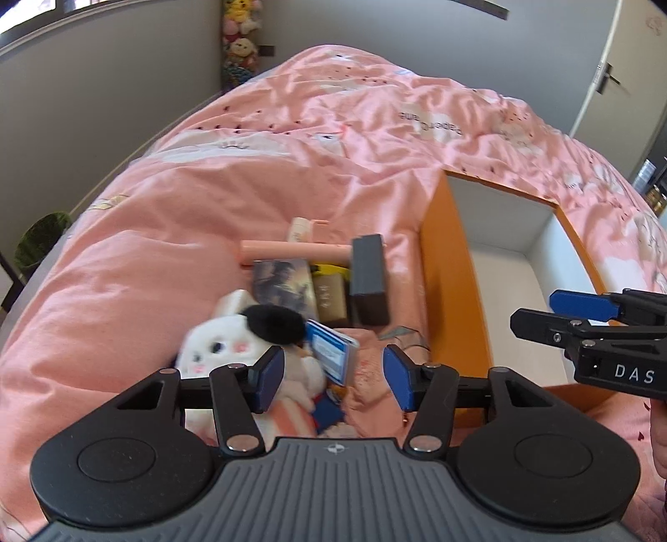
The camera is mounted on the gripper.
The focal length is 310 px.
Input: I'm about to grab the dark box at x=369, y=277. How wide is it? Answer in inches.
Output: 1.5 in
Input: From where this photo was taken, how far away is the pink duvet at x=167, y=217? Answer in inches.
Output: 11.1 in
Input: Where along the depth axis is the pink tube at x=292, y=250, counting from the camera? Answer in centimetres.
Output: 35.2 cm
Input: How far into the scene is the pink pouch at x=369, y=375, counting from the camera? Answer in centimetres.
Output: 32.5 cm
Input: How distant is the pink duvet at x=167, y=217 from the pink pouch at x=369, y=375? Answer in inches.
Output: 10.7 in
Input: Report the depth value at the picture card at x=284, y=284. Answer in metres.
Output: 0.321 m
